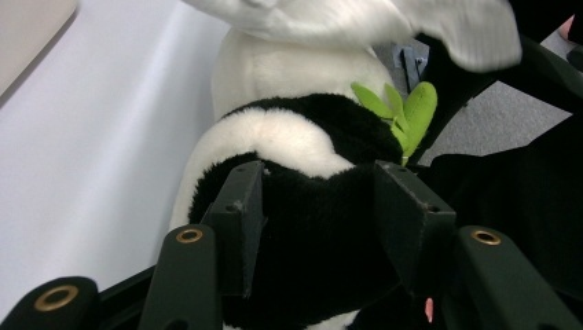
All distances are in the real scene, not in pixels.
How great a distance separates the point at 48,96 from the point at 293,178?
256 mm

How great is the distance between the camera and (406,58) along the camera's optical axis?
139.8 cm

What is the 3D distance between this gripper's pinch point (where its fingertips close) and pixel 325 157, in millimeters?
12

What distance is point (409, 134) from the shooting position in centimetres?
16.0

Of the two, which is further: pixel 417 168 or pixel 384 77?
pixel 417 168

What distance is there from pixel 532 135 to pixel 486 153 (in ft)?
1.028

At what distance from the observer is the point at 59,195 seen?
21.4cm

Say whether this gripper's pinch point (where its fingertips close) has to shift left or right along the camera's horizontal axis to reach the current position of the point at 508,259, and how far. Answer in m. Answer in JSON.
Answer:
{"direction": "right", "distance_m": 0.034}

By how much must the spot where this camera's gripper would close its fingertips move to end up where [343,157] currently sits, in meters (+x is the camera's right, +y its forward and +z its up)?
(0.012, 0.010, 0.011)

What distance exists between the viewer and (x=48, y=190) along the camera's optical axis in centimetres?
21.4

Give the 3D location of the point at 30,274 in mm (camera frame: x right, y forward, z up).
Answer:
(-166, 189, -70)

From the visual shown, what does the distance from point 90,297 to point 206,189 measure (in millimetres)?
63

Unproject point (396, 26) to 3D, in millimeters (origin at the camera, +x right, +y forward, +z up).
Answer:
(58, 163, 76)

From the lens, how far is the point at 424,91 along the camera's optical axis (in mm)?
166

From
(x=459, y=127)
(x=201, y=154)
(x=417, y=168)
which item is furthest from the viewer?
(x=459, y=127)

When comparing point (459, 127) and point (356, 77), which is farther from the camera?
point (459, 127)

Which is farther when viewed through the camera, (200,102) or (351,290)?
(200,102)

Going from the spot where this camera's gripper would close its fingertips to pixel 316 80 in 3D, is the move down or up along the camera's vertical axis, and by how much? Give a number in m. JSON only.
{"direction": "up", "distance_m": 0.054}

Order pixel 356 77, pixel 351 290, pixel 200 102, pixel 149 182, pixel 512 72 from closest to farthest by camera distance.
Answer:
pixel 351 290 < pixel 356 77 < pixel 149 182 < pixel 200 102 < pixel 512 72

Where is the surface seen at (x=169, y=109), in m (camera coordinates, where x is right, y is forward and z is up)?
(-0.109, 0.266, 0.050)

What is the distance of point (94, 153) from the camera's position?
23.4cm

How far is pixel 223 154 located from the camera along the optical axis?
117 mm

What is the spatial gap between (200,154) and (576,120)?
15.31 inches

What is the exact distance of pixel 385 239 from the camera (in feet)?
0.304

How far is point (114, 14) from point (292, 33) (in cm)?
25.1

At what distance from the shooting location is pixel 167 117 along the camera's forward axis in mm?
262
